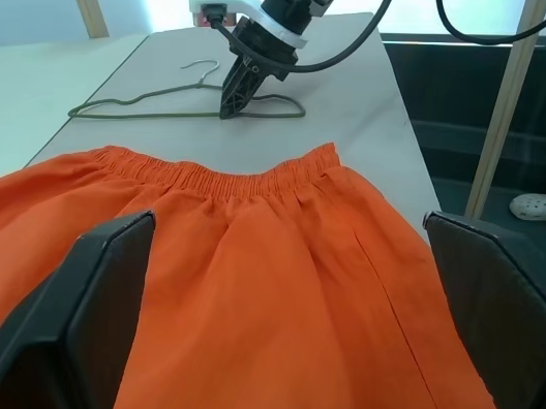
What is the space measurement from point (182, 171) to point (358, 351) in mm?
209

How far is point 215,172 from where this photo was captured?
0.352 metres

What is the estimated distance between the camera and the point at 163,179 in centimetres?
33.8

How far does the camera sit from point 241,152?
0.394 metres

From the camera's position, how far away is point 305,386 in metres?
0.197

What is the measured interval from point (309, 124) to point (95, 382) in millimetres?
378

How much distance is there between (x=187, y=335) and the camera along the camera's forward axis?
225 mm

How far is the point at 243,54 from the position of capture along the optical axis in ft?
1.322

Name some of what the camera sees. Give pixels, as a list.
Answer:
- wire hanger (180,106)

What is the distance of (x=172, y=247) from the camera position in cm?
27.4

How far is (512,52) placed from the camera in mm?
631

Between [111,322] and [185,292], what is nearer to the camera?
[111,322]

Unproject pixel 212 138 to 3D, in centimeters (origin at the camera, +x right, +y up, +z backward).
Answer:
(-6.3, 6.8, -41.8)

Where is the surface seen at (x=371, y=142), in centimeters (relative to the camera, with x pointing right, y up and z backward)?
(9.2, 5.9, -38.6)

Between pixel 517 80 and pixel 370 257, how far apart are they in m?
0.549

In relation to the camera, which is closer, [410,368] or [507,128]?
[410,368]

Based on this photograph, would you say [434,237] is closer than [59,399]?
No

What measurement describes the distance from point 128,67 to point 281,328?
1.699 ft
